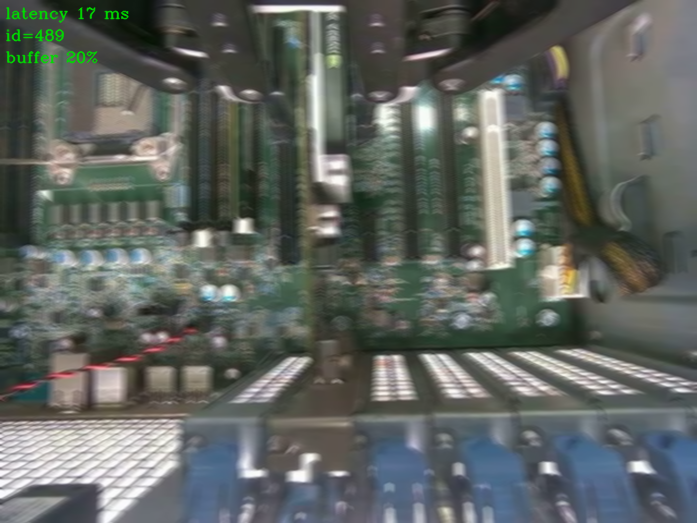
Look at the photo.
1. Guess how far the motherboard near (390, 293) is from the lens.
approx. 8.4 inches
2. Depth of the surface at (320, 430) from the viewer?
approx. 4.0 inches
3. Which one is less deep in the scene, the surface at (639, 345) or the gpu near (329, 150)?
the gpu near (329, 150)
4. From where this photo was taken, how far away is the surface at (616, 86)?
approx. 6.8 inches
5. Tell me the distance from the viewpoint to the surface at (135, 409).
approx. 7.4 inches
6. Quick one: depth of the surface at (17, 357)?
approx. 8.8 inches
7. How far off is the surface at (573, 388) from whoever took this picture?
approx. 4.8 inches
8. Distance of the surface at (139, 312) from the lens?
approx. 8.3 inches
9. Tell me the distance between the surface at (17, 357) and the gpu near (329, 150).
approx. 8.3 inches
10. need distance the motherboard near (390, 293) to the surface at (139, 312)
approx. 4.9 inches
